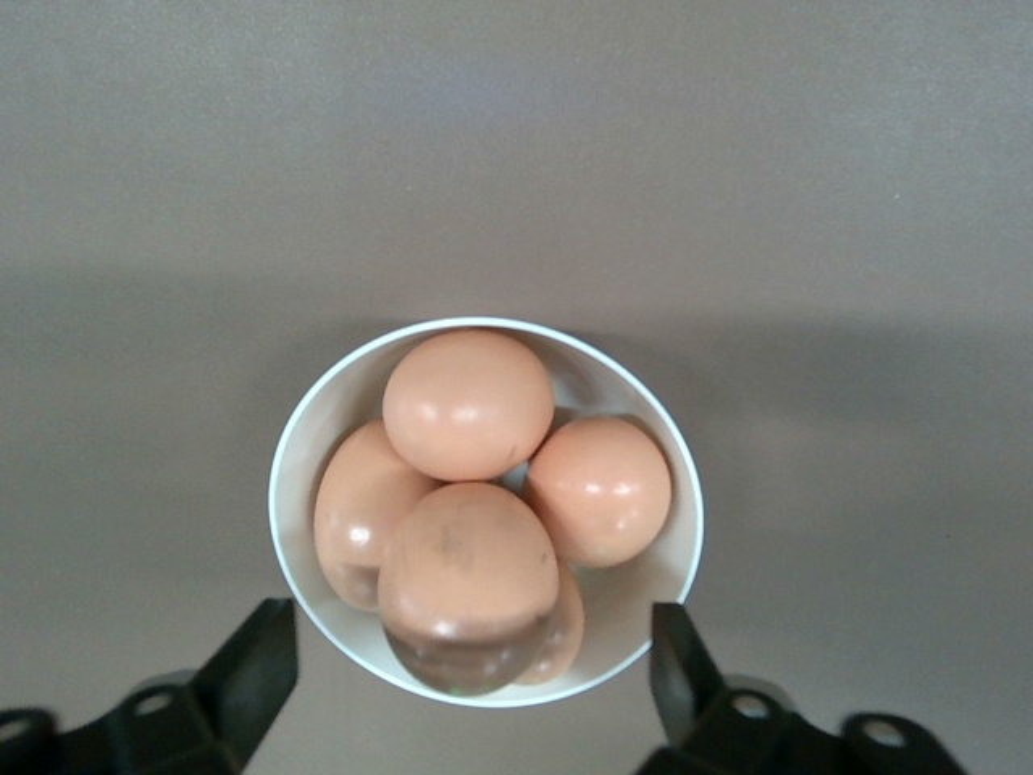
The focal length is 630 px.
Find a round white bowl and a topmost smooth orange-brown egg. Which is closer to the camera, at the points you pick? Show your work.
Round white bowl: pixel (299, 483), depth ≈ 17.0 cm
Topmost smooth orange-brown egg: pixel (468, 404), depth ≈ 15.0 cm
Comparison: 15.0 < 17.0
Closer to the camera: topmost smooth orange-brown egg
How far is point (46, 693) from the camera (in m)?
0.251
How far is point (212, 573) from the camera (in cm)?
22.9
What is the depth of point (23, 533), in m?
0.229
